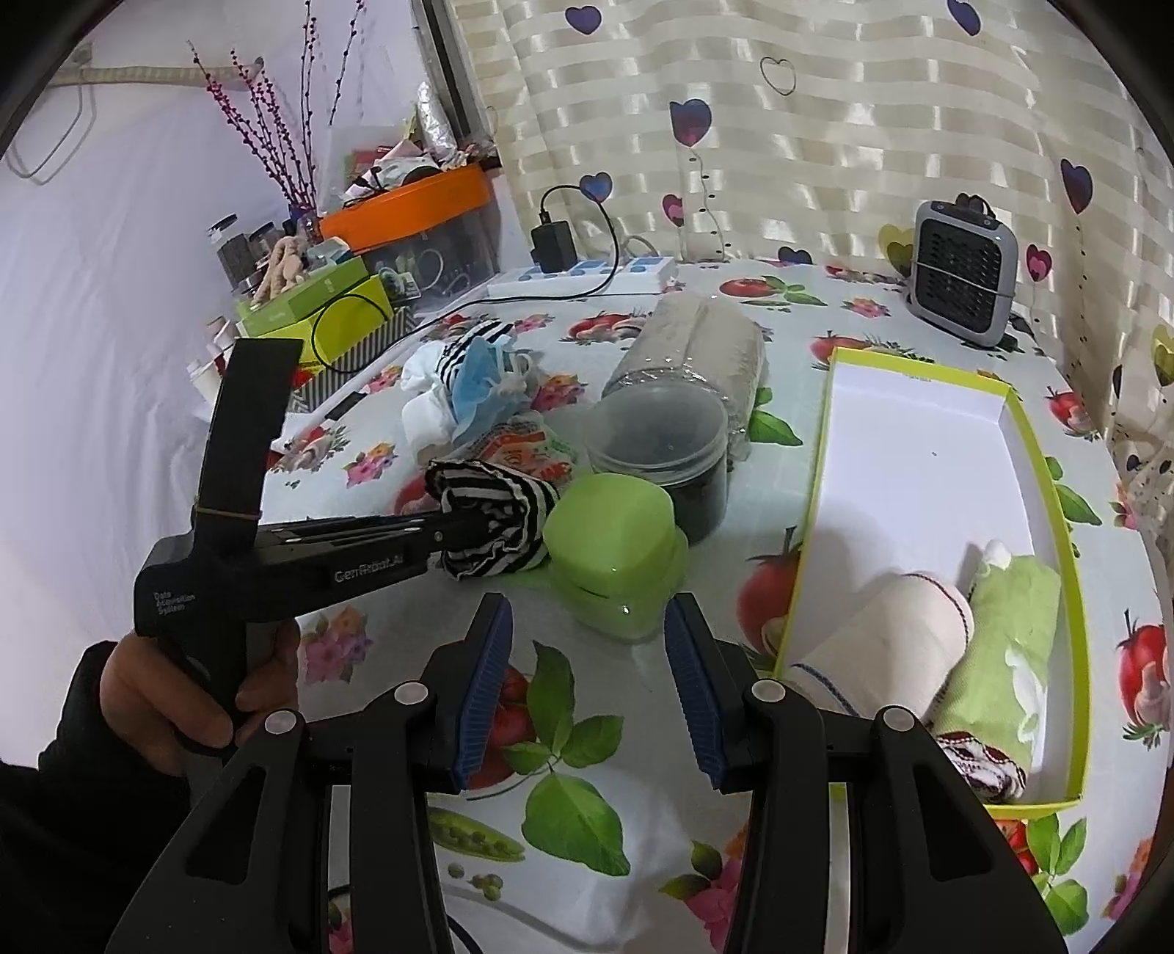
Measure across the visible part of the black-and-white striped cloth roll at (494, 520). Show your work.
Physical size ≈ 5.9 cm
Opposite edges: (489, 463), (500, 573)
Size in the image = √((500 - 489)² + (573 - 463)²) = 111 px
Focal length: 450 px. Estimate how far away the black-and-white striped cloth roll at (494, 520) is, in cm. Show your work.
Depth = focal length × physical size / size in the image = 450 × 5.9 / 111 = 23.9 cm
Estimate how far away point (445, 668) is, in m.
0.086
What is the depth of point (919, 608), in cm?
12.1
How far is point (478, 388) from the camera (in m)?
0.252
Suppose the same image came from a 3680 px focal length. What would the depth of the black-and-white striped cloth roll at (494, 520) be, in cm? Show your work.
Depth = focal length × physical size / size in the image = 3680 × 5.9 / 111 = 195.6 cm
